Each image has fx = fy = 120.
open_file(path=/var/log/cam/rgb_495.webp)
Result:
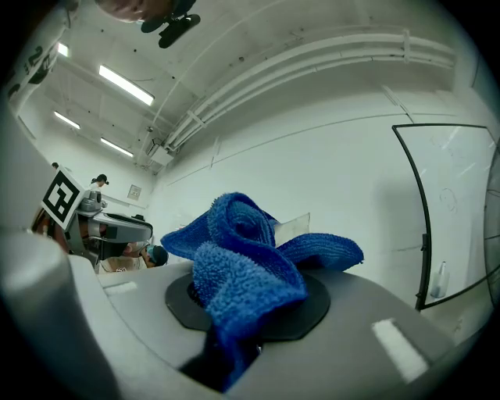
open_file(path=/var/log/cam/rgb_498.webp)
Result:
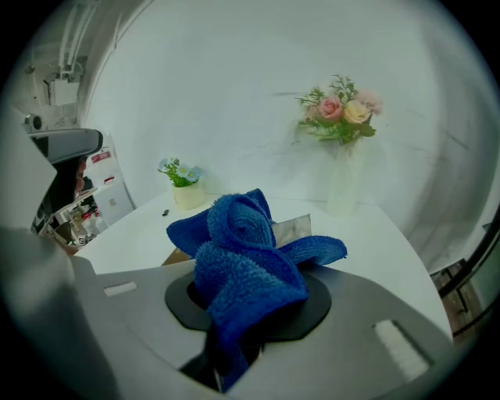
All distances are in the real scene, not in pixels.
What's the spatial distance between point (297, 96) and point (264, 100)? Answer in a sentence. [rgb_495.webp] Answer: They're about 2.2 feet apart.
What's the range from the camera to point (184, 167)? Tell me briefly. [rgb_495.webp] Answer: Looks like 8.5 feet.
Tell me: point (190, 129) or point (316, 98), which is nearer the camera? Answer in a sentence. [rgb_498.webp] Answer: Point (316, 98) is closest.
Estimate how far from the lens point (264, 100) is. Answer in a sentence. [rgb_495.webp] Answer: It's 5.8 feet away.
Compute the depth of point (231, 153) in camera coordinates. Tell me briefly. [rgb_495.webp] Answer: About 5.3 feet.
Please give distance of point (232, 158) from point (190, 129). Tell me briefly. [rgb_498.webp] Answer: Roughly 0.6 feet in a straight line.
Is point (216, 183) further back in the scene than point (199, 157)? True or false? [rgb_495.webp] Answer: false
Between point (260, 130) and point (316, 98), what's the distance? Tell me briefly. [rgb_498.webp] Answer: 0.6 feet
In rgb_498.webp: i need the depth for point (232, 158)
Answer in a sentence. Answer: The camera is 1.2 feet from point (232, 158).
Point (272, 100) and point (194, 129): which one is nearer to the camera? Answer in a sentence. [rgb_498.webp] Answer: That's point (272, 100).
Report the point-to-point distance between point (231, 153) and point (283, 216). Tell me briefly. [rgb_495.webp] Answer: Looks like 3.9 feet.
